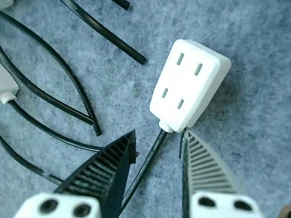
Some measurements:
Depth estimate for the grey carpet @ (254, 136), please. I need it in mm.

125 mm

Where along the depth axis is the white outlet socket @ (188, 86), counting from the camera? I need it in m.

0.111 m

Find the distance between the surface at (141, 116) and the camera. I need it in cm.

14.9 cm

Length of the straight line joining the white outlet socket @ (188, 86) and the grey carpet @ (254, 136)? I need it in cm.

5.3 cm

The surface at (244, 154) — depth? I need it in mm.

129 mm

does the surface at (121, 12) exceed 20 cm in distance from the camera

no

